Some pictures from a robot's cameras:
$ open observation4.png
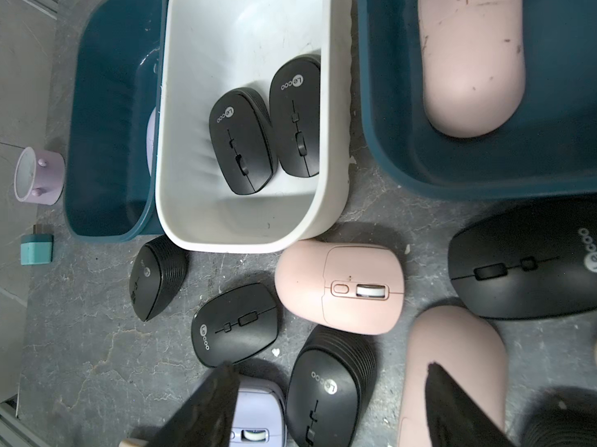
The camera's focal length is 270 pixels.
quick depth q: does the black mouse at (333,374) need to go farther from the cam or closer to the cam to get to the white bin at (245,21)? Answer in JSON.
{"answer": "farther"}

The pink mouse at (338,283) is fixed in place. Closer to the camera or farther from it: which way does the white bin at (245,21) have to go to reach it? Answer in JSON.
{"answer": "closer"}

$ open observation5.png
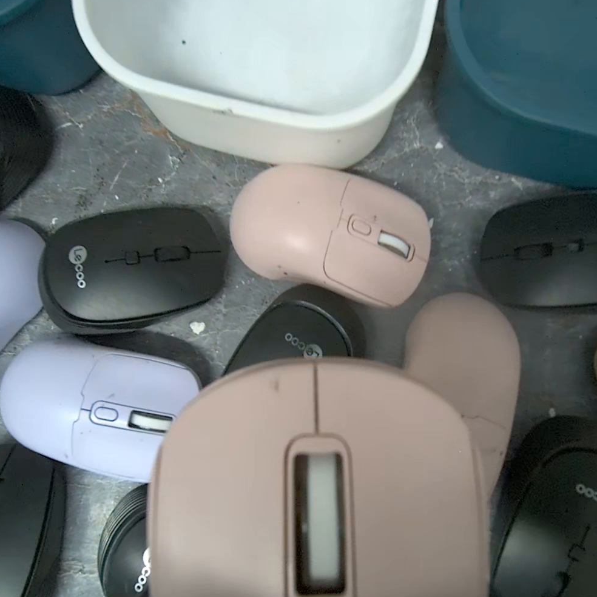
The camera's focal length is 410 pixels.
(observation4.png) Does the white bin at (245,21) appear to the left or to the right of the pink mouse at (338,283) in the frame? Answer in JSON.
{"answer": "left"}

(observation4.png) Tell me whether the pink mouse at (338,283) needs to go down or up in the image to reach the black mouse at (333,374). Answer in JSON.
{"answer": "down"}

